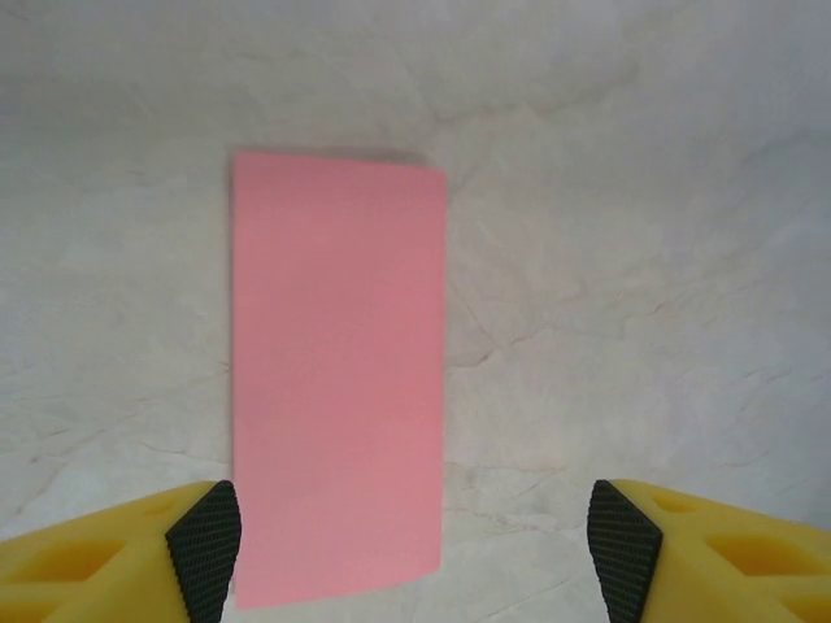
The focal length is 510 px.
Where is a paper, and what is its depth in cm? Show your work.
Position in the image: (338, 377)
Endpoints: (338, 158), (338, 595)
Span in pixels = 595 - 158 = 437 px
Actual span: about 20.3 cm
Depth = focal length * actual span / span in pixels = 510 * 20.3 / 437 = 23.7 cm
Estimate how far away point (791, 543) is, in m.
0.066
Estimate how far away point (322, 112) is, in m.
0.227
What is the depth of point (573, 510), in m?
0.303
